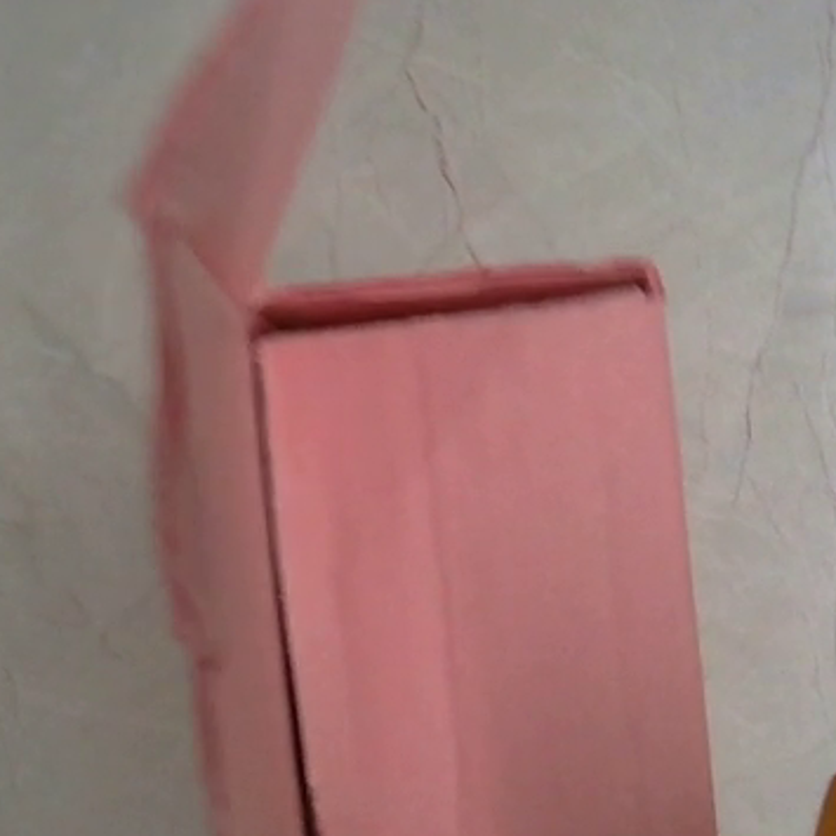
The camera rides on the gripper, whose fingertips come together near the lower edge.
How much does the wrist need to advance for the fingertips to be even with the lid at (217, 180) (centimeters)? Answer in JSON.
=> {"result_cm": 14}
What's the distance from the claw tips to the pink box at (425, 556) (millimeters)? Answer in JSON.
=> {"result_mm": 29}
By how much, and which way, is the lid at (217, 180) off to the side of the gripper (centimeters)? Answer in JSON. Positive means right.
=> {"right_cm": -3}
